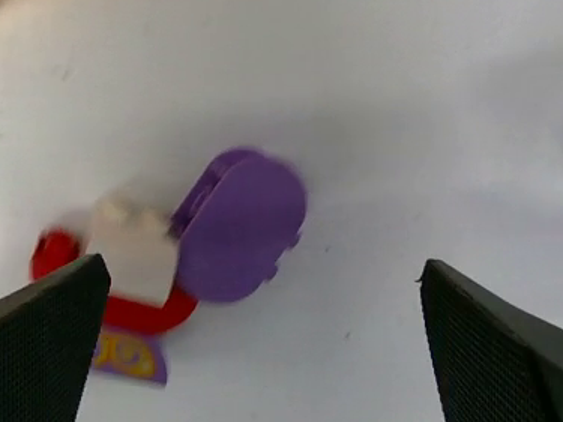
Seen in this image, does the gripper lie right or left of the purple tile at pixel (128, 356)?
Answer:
right
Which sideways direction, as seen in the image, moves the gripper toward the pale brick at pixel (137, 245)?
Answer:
left
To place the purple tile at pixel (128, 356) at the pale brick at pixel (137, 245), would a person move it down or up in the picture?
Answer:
up
